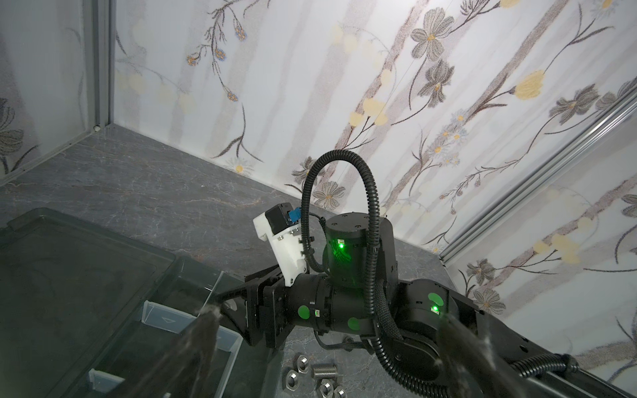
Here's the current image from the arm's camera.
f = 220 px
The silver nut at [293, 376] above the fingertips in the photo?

no

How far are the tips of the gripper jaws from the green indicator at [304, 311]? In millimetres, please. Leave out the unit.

175

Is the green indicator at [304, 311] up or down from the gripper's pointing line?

down

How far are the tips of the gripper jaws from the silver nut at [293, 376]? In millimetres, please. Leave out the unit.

334

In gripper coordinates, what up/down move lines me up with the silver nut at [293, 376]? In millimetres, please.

down: 303

